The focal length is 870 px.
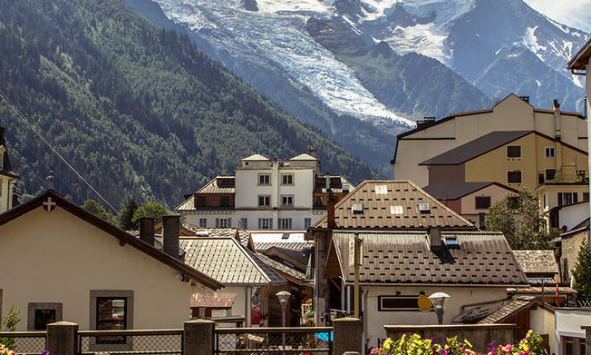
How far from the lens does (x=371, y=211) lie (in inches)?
2156

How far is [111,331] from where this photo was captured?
16.7 metres

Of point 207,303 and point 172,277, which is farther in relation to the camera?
point 207,303

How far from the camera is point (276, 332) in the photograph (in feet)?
55.2

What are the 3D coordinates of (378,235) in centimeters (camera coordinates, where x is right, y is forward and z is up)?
(441, 4635, -308)

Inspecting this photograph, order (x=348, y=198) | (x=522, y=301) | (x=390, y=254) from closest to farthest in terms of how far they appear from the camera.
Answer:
(x=522, y=301), (x=390, y=254), (x=348, y=198)

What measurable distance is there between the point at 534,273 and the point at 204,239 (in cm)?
2120

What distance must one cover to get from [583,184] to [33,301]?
57375 mm

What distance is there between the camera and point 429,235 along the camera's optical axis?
149 feet

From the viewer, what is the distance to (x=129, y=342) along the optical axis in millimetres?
29306

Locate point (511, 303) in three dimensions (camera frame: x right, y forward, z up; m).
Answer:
(9.45, 38.03, -5.51)

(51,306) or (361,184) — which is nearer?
(51,306)

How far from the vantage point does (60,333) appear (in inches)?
671

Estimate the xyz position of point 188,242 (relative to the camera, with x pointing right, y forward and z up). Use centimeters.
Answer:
(-612, 5028, -375)

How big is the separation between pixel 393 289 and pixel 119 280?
16.2 meters

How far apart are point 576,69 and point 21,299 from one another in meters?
26.7

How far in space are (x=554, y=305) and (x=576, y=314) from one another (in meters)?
4.49

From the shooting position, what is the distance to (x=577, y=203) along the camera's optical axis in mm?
66319

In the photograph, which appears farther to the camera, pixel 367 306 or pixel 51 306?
pixel 367 306

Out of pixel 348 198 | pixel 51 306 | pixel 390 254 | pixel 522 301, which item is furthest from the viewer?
pixel 348 198

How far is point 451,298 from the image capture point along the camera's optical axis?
4240cm

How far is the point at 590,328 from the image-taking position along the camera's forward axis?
727 inches

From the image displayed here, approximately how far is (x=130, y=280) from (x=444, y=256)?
18424 mm
